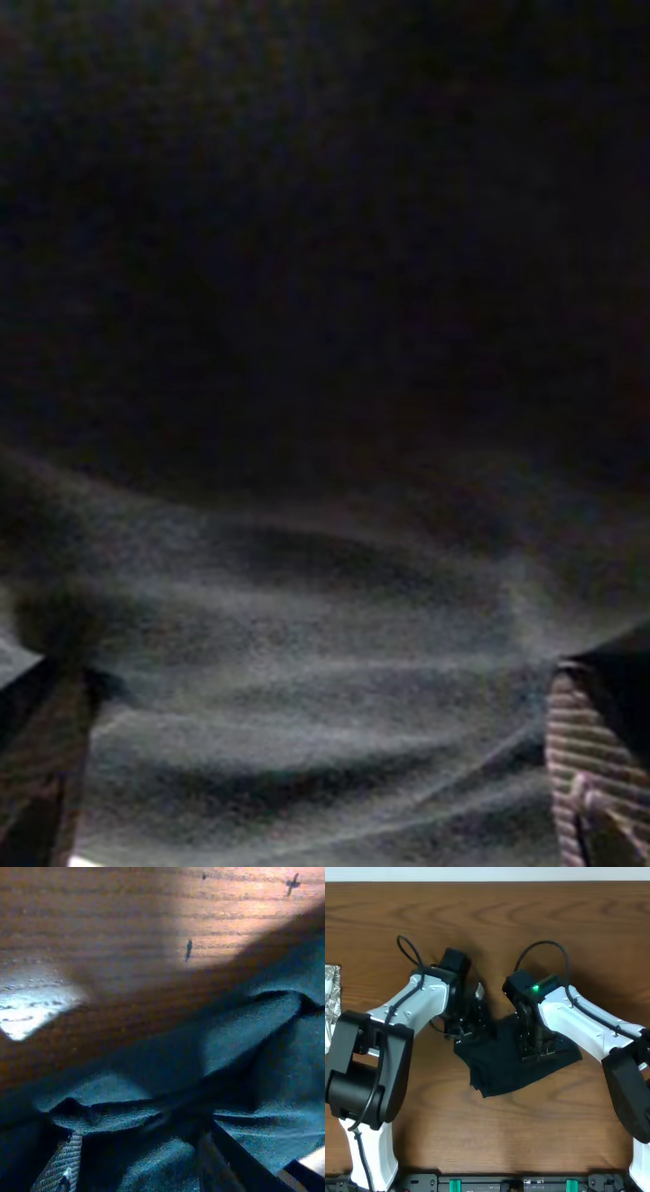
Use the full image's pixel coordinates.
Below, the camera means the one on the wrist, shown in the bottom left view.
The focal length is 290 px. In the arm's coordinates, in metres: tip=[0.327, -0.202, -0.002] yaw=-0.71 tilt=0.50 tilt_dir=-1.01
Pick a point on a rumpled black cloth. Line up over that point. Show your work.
Rumpled black cloth: at (275, 1066)
Where the gripper would land: (127, 1128)
Error right in the picture ≈ 0.055 m
Error up in the picture ≈ 0.011 m
Picture right, in the arm's axes = (cos(yaw), sin(yaw)) = (cos(-0.71), sin(-0.71)) = (0.758, -0.652)
Picture up, in the arm's axes = (-sin(yaw), cos(yaw)) = (0.652, 0.758)
Move = error right × picture right + error up × picture up = 0.055 × (0.758, -0.652) + 0.011 × (0.652, 0.758) = (0.049, -0.028) m
Target = tip + move = (0.327, -0.202) + (0.049, -0.028) = (0.376, -0.230) m
Length of the move = √(0.049² + (-0.028)²) = 0.056 m
Lined up before the move (within 0.02 m)? 0.056 ≥ 0.02, so no
